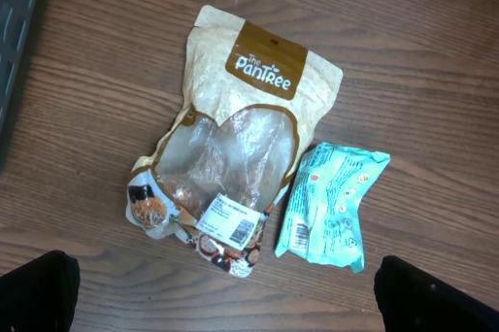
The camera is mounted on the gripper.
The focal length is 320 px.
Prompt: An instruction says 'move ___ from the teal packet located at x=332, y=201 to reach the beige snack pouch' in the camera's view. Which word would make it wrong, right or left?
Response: Right

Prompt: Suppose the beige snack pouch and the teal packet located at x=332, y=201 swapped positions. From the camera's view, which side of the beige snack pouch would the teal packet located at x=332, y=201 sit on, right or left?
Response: Left

